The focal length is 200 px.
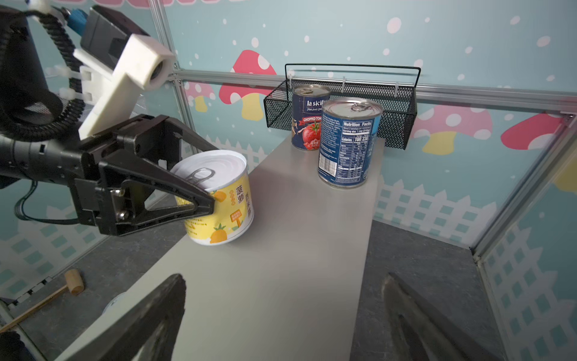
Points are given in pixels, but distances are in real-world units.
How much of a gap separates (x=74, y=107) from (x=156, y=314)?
6.89 inches

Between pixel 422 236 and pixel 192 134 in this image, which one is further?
pixel 422 236

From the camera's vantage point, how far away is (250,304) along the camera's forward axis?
0.623ft

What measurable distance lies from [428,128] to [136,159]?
2.200ft

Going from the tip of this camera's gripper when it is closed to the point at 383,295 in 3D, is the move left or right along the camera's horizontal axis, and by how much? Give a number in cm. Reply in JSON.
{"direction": "right", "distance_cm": 4.9}

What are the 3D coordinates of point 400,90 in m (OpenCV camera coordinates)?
(0.301, -0.199, 0.521)

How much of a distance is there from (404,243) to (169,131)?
2.364 ft

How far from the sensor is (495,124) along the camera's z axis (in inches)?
19.66

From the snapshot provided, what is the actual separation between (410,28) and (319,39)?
22.9 cm

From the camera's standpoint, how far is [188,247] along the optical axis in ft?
0.791

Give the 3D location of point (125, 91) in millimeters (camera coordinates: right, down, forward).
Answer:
(-125, -60, 160)

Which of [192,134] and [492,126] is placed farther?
[492,126]

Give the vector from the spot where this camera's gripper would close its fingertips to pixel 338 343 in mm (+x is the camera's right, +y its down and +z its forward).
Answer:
(46, 81, 71)

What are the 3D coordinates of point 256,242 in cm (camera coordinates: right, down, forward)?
(-3.3, 7.9, 24.4)

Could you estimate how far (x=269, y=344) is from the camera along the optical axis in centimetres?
16.5

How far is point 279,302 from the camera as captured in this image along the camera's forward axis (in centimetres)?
19.1

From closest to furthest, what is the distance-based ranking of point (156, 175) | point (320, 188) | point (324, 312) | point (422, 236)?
point (156, 175) < point (324, 312) < point (320, 188) < point (422, 236)

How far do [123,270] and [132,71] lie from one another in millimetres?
675

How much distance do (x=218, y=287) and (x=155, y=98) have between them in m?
0.866

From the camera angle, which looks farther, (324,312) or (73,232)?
(73,232)

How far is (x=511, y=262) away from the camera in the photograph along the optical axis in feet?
1.748

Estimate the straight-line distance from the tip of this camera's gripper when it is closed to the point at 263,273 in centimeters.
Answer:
13.0

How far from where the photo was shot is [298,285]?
0.204 m

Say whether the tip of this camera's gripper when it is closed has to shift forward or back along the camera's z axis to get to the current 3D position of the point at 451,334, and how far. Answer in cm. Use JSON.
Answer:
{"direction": "back", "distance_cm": 3.4}

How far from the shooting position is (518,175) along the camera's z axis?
1.720 feet

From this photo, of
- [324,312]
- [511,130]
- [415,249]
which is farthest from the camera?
[415,249]

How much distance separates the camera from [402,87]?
0.517 metres
